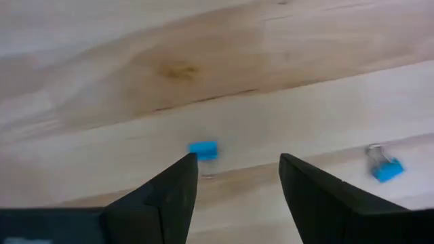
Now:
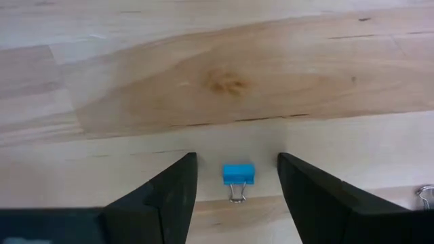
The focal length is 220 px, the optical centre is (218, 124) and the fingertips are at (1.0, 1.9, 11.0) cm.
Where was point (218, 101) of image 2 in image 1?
[176, 86]
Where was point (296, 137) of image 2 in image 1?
[248, 111]
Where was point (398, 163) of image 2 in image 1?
[342, 127]
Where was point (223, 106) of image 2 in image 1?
[180, 90]
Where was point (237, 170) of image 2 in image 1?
[202, 147]
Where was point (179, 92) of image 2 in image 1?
[141, 82]
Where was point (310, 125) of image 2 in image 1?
[258, 99]
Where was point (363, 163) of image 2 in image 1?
[312, 129]
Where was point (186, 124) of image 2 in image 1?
[152, 109]
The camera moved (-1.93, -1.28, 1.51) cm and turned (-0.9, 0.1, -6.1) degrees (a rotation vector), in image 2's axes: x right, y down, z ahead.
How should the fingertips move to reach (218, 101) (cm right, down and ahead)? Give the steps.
Same point in image 1: (176, 86)
Lens distortion: small
Corrected for the turn = (176, 86) rotated by (0.9, -0.1, 6.1) degrees = (180, 78)
Parallax in x = 180 - 218 = -38 px
Pixels from centre = 180 - 218 = -38 px
Depth = (focal length * move right - pixels from centre * move ahead) / parallax = (220 * (-1.93) - (-38) * 1.51) / (-38) = (-424.6 - (-57.38)) / (-38) = -367.22 / (-38) = 9.7 cm
Right of the camera = (x - centre x) * depth / focal length = (218 - 218) * 9.7 / 220 = 0.0 cm
Down from the camera = (y - centre y) * depth / focal length = (101 - 124) * 9.7 / 220 = -1.0 cm
From the fingertips = (right, down, depth) - fingertips = (0.0, -1.0, 9.7) - (1.0, 1.9, 11.0) = (-1.0, -2.9, -1.3) cm
Between the fingers? no
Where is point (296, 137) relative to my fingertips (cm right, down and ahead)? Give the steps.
Same point in image 1: (248, 111)
Lens distortion: small
Corrected for the turn = (248, 111) rotated by (0.9, -0.1, 6.1) degrees = (249, 111)
Parallax in x = 249 - 296 = -47 px
Pixels from centre = 249 - 218 = 31 px
Depth = (focal length * move right - pixels from centre * move ahead) / parallax = (220 * (-1.93) - 31 * 1.51) / (-47) = (-424.6 - 46.81) / (-47) = -471.41 / (-47) = 10.0 cm
Right of the camera = (x - centre x) * depth / focal length = (296 - 218) * 10.0 / 220 = 3.5 cm
Down from the camera = (y - centre y) * depth / focal length = (137 - 124) * 10.0 / 220 = 0.6 cm
From the fingertips = (right, down, depth) - fingertips = (3.5, 0.6, 10.0) - (1.0, 1.9, 11.0) = (2.5, -1.3, -1.0) cm
Between the fingers? maybe
